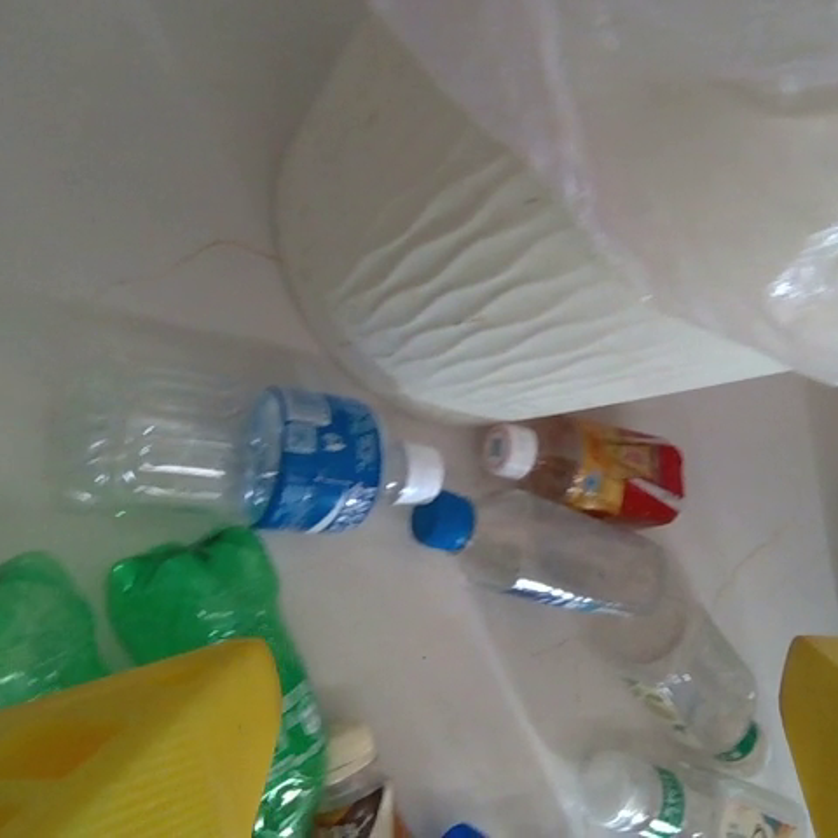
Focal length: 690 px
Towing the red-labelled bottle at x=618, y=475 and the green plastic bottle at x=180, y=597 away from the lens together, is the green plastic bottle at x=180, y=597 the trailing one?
Yes
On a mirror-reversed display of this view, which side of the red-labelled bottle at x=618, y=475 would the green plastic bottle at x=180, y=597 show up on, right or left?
Right
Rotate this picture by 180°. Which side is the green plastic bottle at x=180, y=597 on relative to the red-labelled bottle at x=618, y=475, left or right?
Right
